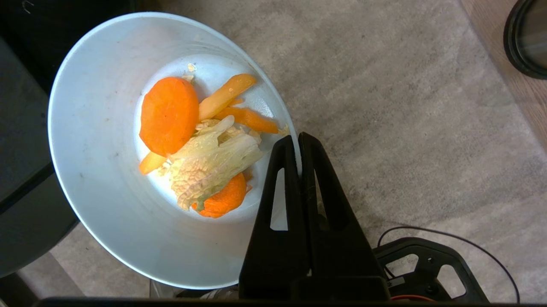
Of the pair the point at (197,15) and the point at (65,43), the one farther out is the point at (197,15).
The range from the camera to the point at (513,149) is 28in.
From the lens, the point at (357,167) is about 30in away.
Measured point to point, the point at (513,149) and the point at (197,15) are 35in apart.
From the lens, the point at (289,75) is about 29in away.
The image puts the point at (315,105) at a depth of 29in.
Relative to the camera, the point at (513,43) sits at a depth of 25in.
